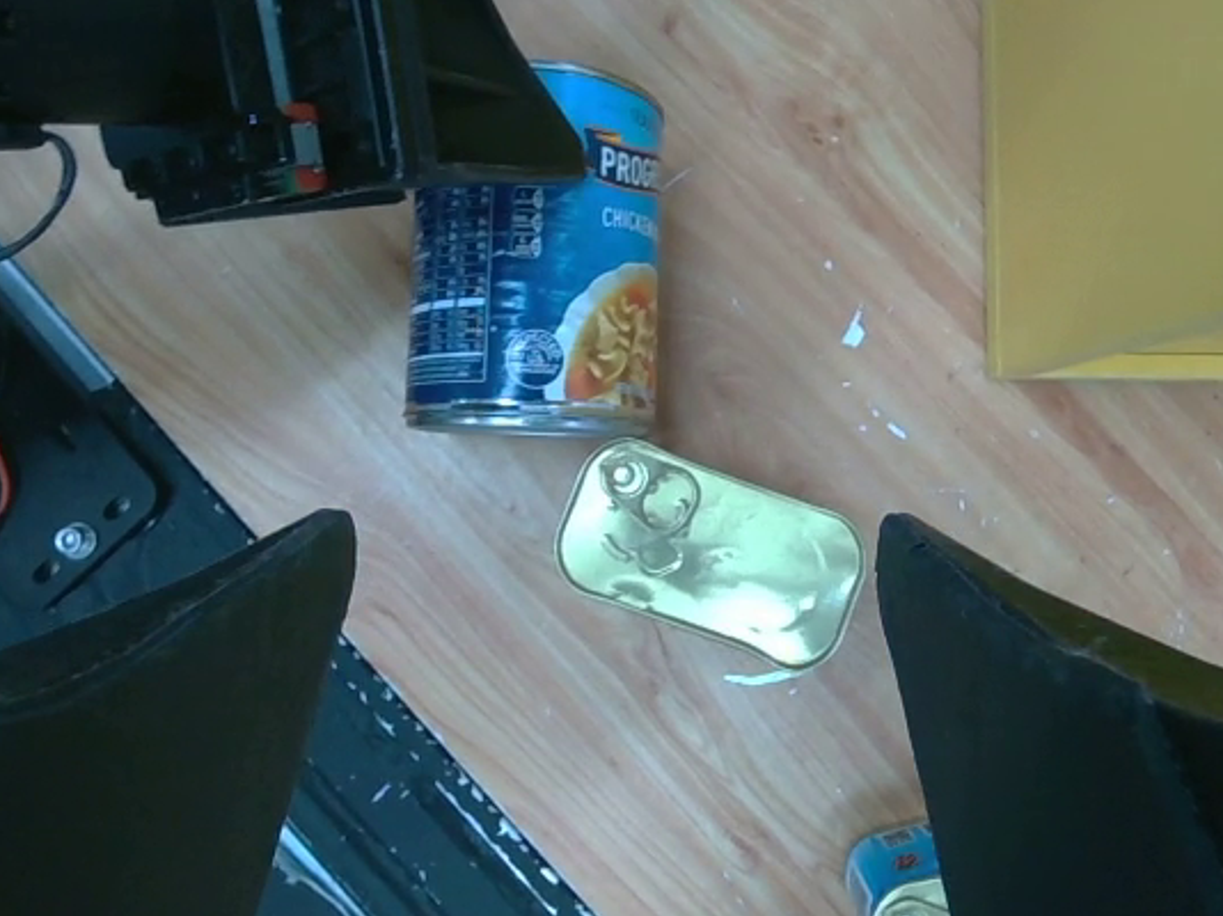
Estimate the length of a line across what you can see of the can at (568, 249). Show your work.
True span: about 7.5 cm
Opposite edges: (415, 243), (658, 253)
Span in pixels = sqrt((658 - 415)^2 + (253 - 243)^2) = 243 px
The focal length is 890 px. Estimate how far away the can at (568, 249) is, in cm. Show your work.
Depth = focal length * true span / span in pixels = 890 * 7.5 / 243 = 27.5 cm
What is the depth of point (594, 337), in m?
0.268
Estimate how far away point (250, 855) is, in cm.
11.4
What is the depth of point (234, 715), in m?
0.109
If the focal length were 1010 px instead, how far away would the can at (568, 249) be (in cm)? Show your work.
Depth = focal length * true span / span in pixels = 1010 * 7.5 / 243 = 31.2 cm
